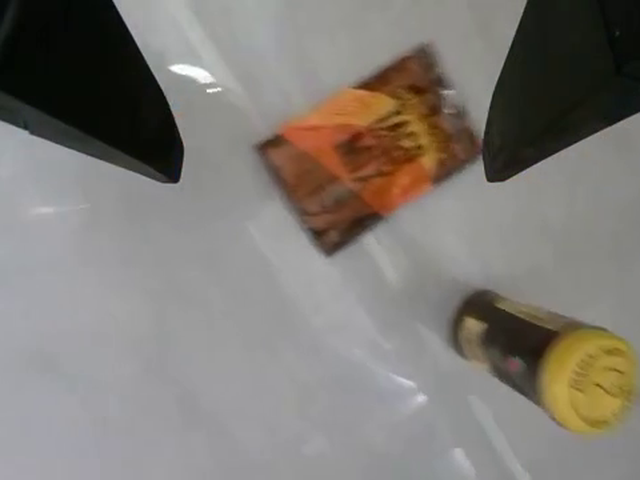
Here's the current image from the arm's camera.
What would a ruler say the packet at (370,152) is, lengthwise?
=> 12.6 cm
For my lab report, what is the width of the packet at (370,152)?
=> 7.8 cm
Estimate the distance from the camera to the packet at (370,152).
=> 25.7 cm
